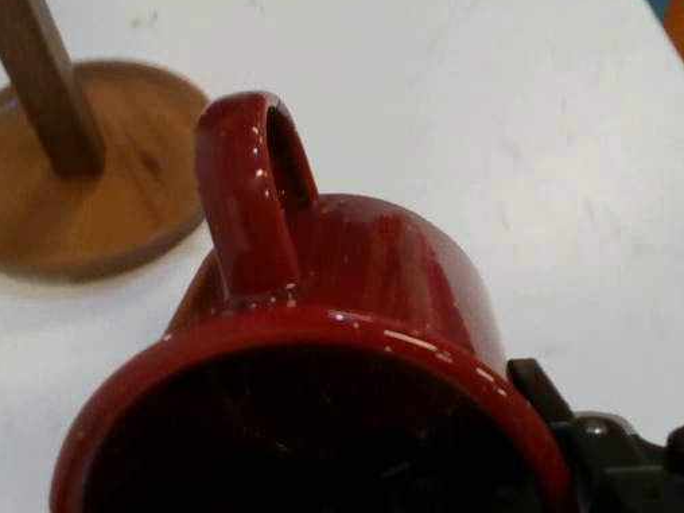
Operator: Looking at this photo, what's the depth of the point at x=18, y=435? Report lengths in millimetres.
Robot: 350
Operator: Which object, the point at x=624, y=334 or the point at x=641, y=104, has more distance to the camera?
Robot: point at x=641, y=104
Operator: Quick one: the point at x=98, y=365 or the point at x=640, y=3, which is farther out from the camera?
Robot: point at x=640, y=3
